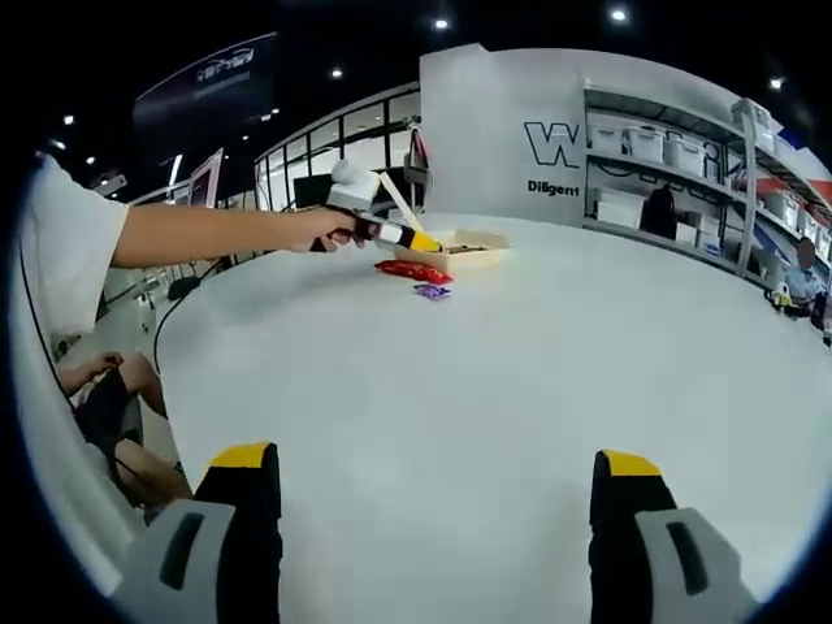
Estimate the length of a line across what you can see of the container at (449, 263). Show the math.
Physical span ≈ 17.3 cm
Edges: (394, 252), (505, 252)
Apparent span = 505 - 394 = 111 px
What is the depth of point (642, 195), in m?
1.729
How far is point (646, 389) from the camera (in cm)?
16.6
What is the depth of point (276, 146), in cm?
374.2
